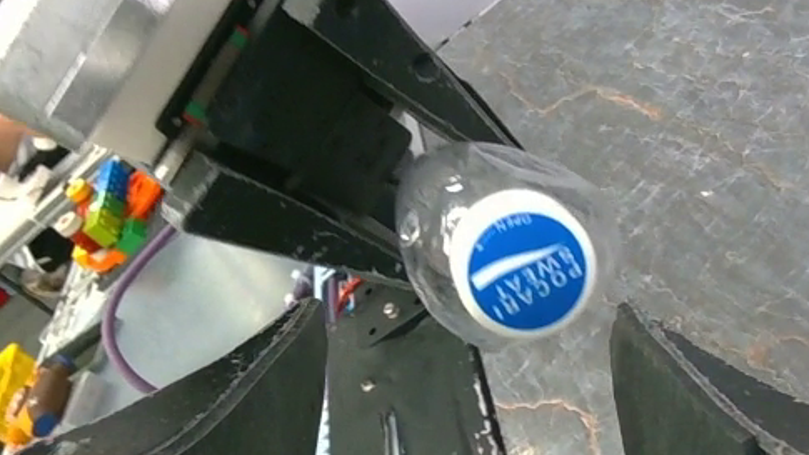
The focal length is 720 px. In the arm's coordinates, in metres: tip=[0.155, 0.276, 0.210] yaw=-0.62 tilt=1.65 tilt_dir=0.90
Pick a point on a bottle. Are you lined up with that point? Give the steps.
Bottle: pixel (507, 229)
Going straight down, the gripper lands at: (469, 311)
Gap right in the image ~ 0.016 m
Gap up in the image ~ 0.009 m
Image right, in the arm's axes = (cos(yaw), sin(yaw)) = (cos(-0.62), sin(-0.62)) = (0.814, -0.581)
Image up, in the arm's axes = (-sin(yaw), cos(yaw)) = (0.581, 0.814)
Move = gap right * image right + gap up * image up = 0.016 * (0.814, -0.581) + 0.009 * (0.581, 0.814) = (0.018, -0.002) m
New position = tip + move = (0.155, 0.276) + (0.018, -0.002) = (0.173, 0.274) m
Distance to move = sqrt(0.018**2 + (-0.002)**2) = 0.018 m
Lined up (within 0.02 m)? 0.018 < 0.02, so yes
